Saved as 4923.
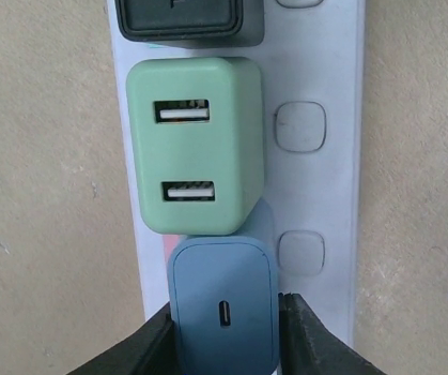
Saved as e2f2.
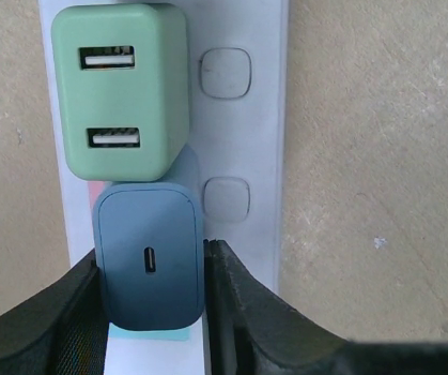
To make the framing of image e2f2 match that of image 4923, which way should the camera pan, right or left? left
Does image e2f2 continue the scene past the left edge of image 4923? no
